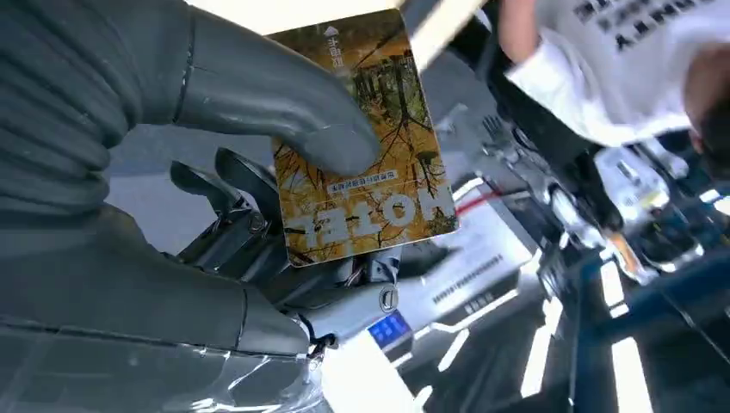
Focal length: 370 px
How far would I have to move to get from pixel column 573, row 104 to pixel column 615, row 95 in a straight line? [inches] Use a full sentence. The segment joining pixel column 573, row 104 and pixel column 615, row 95 has a length of 3 in.
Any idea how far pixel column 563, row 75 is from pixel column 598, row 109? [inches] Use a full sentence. From pixel column 563, row 75 to pixel column 598, row 109 it is 4 in.
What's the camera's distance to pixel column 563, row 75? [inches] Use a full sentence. Looking through the camera, pixel column 563, row 75 is about 27 in away.
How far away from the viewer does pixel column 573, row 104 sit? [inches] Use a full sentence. From the lens, pixel column 573, row 104 is about 28 in away.
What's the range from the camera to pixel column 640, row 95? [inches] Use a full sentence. Pixel column 640, row 95 lies at roughly 26 in from the camera.
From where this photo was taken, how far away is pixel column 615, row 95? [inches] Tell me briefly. The scene depth at pixel column 615, row 95 is 27 in.
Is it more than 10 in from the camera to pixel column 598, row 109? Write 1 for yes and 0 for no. 1
